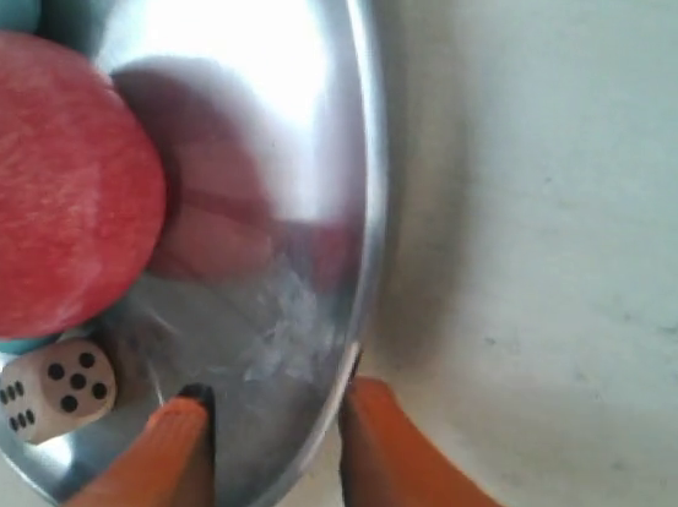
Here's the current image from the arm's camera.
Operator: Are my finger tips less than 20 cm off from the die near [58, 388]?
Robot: Yes.
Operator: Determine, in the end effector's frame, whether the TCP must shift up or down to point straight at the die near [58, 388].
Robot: Down.
